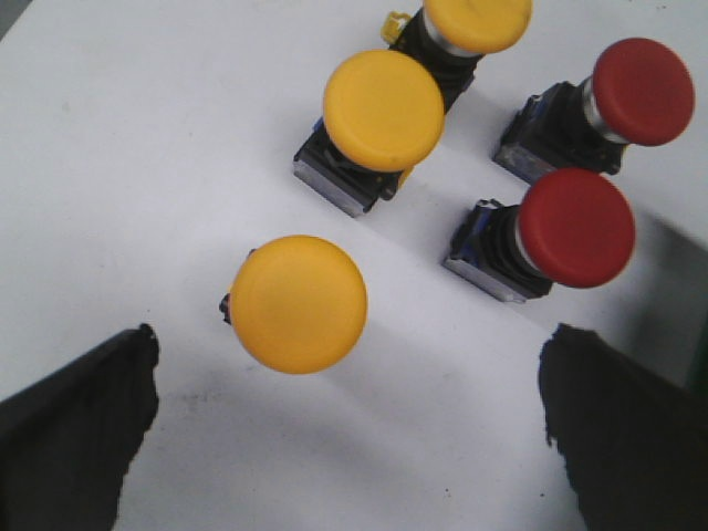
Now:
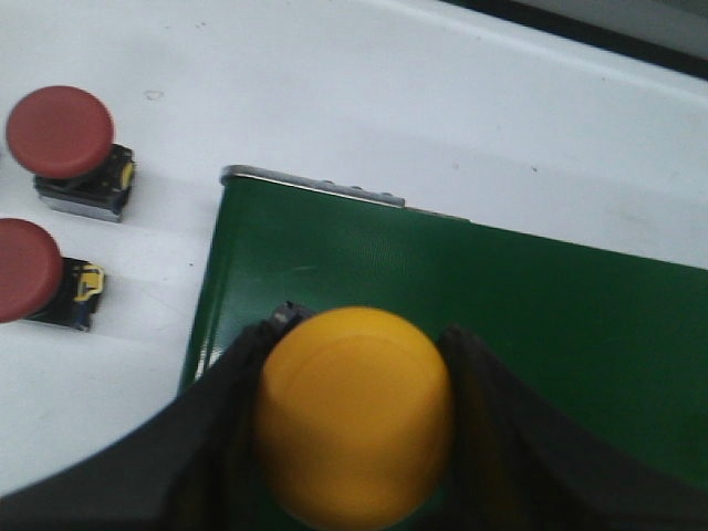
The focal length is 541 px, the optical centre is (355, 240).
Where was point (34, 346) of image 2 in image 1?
[450, 297]
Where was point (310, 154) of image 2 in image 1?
out of view
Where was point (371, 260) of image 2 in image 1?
out of view
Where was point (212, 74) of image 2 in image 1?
hidden
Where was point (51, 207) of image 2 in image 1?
[500, 158]
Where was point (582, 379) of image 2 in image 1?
out of view
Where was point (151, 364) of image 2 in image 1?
hidden
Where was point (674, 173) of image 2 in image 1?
out of view
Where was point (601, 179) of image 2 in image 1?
out of view
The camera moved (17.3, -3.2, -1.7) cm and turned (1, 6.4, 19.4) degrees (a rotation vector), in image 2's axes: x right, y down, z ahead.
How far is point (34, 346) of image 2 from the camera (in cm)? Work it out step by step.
In image 1: (450, 297)
Lens distortion: small
Corrected for the turn = (450, 297) rotated by (-1, -6.4, -19.4) degrees = (405, 281)
Shift in x = 405 − 34 = 371 px
Pixels from centre = 405 − 355 = 50 px
Depth = (focal length × move right − pixels from centre × move ahead) / shift = (541 × 17.3 − 50 × (-1.7)) / 371 = (9359.3 − (-85)) / 371 = 9444.3 / 371 = 25.5 cm
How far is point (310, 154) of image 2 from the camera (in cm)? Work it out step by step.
In image 1: out of view, so can't triangulate
Depth ≈ 31.6 cm
